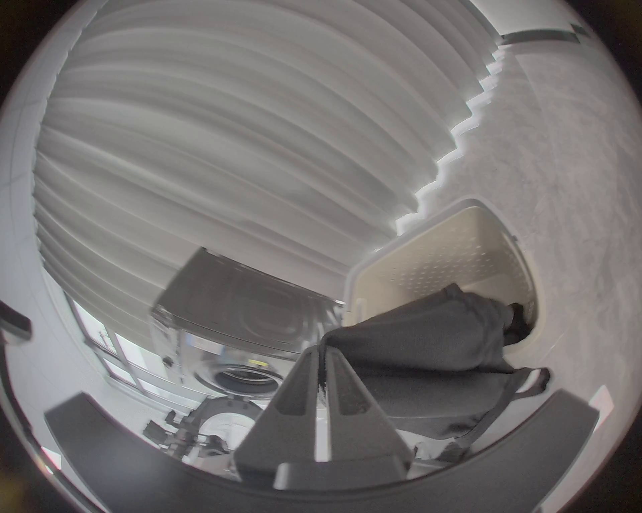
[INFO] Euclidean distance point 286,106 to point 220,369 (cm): 97.8
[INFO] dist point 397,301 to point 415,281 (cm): 8.7
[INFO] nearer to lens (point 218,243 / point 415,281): point 415,281
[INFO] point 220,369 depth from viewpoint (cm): 50.5
